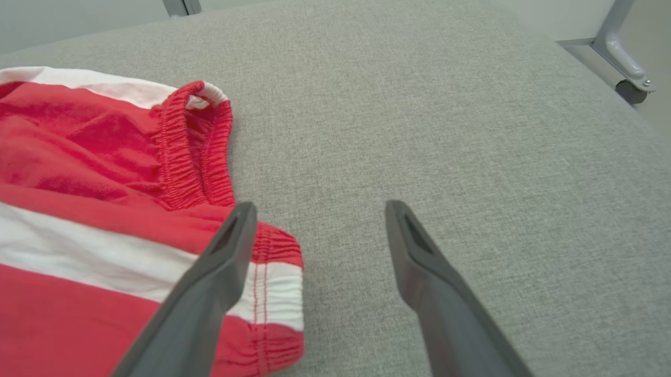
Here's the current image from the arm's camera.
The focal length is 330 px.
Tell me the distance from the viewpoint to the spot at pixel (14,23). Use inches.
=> 24.1
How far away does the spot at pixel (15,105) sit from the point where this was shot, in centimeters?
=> 22.3
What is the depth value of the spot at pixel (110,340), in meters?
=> 0.133
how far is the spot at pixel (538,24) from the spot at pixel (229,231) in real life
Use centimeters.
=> 98.1
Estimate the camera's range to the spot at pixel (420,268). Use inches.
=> 3.2
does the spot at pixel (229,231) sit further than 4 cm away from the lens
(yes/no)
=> Yes
